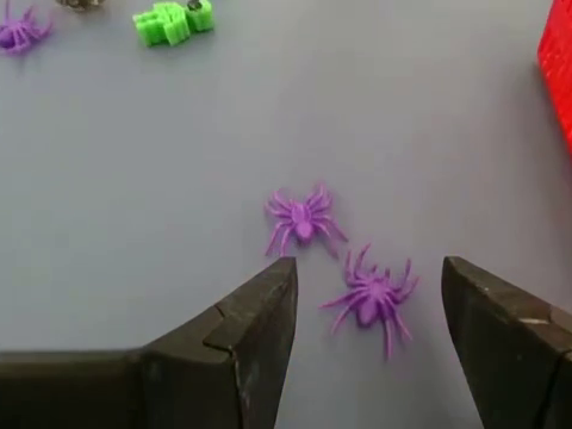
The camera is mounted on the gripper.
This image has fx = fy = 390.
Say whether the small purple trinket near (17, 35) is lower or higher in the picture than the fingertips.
Higher.
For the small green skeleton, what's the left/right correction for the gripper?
Left 8.4 cm.
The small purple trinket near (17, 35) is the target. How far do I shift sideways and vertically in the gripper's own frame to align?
Left 15.3 cm; up 7.0 cm.
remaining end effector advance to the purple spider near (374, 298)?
Approx. 1.0 cm.
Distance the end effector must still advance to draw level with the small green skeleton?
Approx. 9.3 cm.
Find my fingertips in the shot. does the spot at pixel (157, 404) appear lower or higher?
Lower.
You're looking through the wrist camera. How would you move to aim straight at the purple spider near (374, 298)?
Right 0.3 cm; down 1.3 cm.
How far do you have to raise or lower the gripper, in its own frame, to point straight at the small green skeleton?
Up 7.4 cm.
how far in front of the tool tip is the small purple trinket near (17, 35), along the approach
Approx. 9.3 cm.
